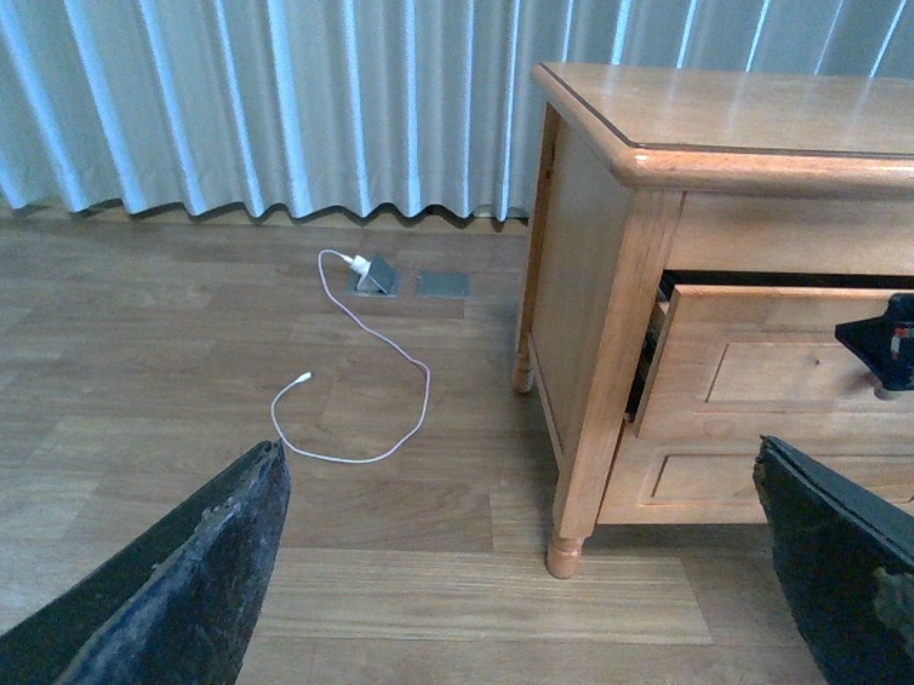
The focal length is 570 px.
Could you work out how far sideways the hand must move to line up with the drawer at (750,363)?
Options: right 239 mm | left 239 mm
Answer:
right 239 mm
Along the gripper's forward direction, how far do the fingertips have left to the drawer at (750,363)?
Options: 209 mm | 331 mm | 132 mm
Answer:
331 mm
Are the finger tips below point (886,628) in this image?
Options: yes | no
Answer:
no
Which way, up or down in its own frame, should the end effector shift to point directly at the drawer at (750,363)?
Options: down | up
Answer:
down
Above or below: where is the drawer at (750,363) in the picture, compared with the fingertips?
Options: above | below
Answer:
above
